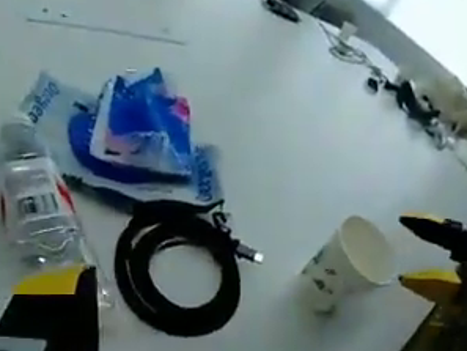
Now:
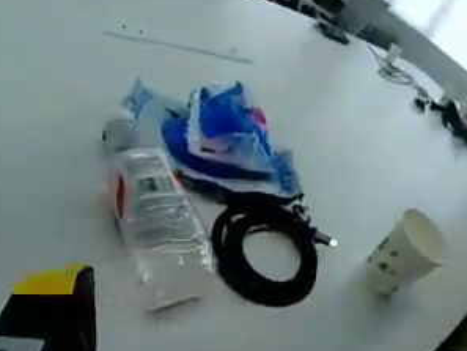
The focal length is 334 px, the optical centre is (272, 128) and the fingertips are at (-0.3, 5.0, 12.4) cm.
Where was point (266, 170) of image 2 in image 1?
[181, 173]
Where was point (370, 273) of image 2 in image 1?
[306, 288]
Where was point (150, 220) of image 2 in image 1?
[30, 247]
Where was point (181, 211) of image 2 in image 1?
[65, 236]
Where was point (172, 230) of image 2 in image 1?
[53, 259]
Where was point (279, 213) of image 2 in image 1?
[195, 223]
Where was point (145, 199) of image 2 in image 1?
[27, 222]
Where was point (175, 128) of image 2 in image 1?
[82, 125]
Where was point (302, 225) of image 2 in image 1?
[223, 237]
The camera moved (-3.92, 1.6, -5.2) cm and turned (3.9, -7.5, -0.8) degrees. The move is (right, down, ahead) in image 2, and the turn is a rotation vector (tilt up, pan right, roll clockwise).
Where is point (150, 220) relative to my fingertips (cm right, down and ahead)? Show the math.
Match in image 1: (30, 247)
Lens distortion: too large to triangulate
Estimated depth ≈ 21.9 cm
Right of the camera ≈ -8.7 cm
Down from the camera ≈ 6.6 cm
Offset = (right, down, depth) - fingertips = (-8.7, 6.6, 21.9) - (-0.3, 5.0, 12.4) = (-8.4, 1.6, 9.5) cm
Between the fingers? no
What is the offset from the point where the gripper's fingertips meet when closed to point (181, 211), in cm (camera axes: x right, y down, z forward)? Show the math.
Match in image 1: (65, 236)
Lens distortion: too large to triangulate
Estimated depth ≈ 23.3 cm
Right of the camera ≈ -6.7 cm
Down from the camera ≈ 6.1 cm
Offset = (right, down, depth) - fingertips = (-6.7, 6.1, 23.3) - (-0.3, 5.0, 12.4) = (-6.4, 1.1, 10.9) cm
Between the fingers? no
